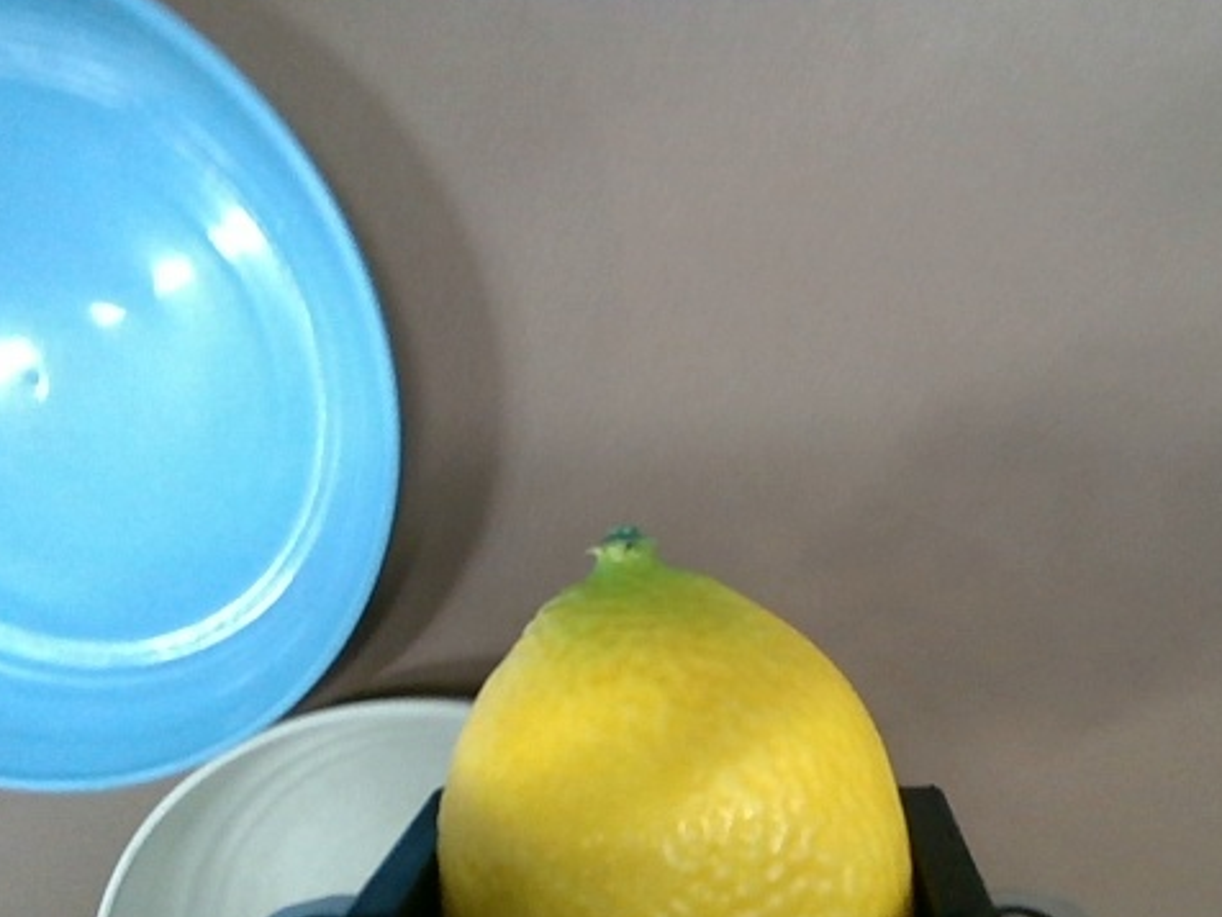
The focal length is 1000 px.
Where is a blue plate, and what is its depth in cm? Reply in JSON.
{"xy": [165, 427], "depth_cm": 24.4}
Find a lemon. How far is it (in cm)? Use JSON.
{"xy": [673, 851], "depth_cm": 11.9}
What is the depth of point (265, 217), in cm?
22.3
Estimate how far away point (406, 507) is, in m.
0.248
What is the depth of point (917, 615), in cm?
24.7
